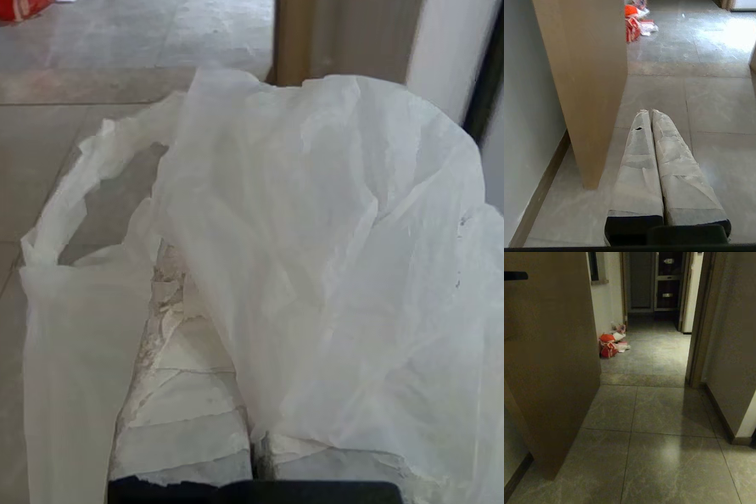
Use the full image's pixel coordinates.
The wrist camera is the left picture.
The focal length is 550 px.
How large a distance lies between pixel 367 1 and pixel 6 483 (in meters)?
1.031

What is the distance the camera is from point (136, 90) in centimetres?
161.8

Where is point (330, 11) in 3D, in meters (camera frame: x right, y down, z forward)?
(0.188, -0.592, 1.387)

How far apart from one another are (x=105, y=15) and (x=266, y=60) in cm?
76.6

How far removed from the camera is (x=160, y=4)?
2.156 meters

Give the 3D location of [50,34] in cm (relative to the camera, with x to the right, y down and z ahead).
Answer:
(-74.4, -80.4, 195.6)

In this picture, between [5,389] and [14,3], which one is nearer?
[5,389]

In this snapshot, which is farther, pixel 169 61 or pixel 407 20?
pixel 169 61

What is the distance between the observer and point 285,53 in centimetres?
145.8

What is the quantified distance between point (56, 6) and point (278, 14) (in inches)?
47.75

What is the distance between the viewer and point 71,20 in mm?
2053

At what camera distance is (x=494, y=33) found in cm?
78.1

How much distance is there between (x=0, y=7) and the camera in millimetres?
2040

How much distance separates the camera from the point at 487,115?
0.834 meters

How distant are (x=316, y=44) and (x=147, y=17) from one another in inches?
35.93

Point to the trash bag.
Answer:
(313, 285)

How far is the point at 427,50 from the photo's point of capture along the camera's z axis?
80.9 centimetres

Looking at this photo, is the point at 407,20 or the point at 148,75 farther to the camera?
the point at 148,75
